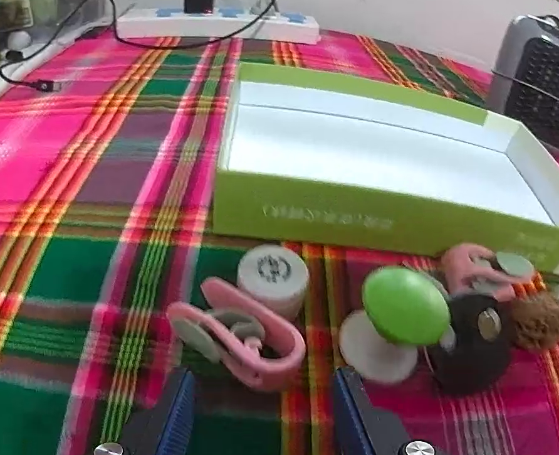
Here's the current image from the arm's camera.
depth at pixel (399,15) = 552 millimetres
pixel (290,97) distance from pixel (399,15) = 423 millimetres
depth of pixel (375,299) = 124 millimetres
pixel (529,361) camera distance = 148 millimetres
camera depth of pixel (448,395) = 131 millimetres
